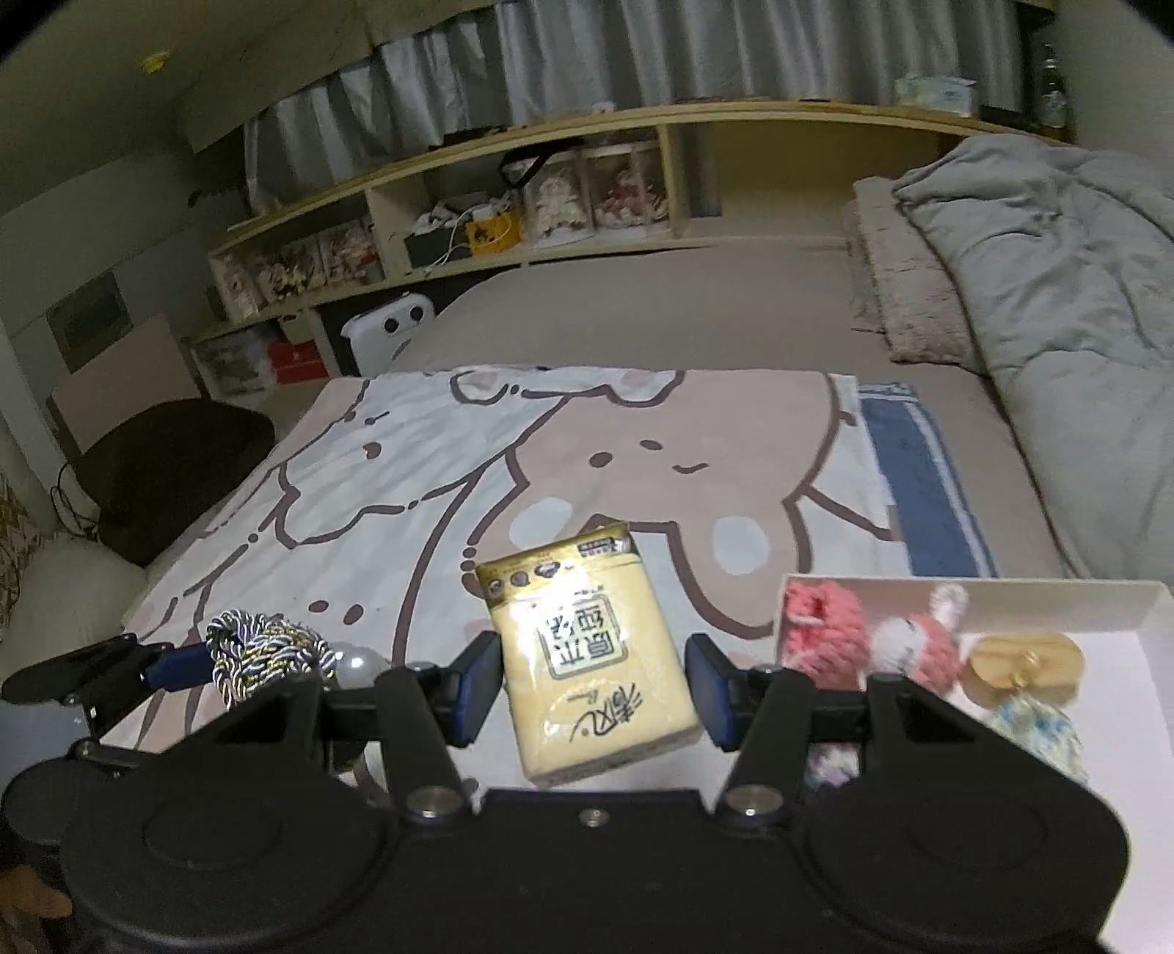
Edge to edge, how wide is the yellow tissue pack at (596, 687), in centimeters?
4.3

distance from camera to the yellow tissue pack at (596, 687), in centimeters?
12.8

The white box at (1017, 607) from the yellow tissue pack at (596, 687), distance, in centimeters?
32.2

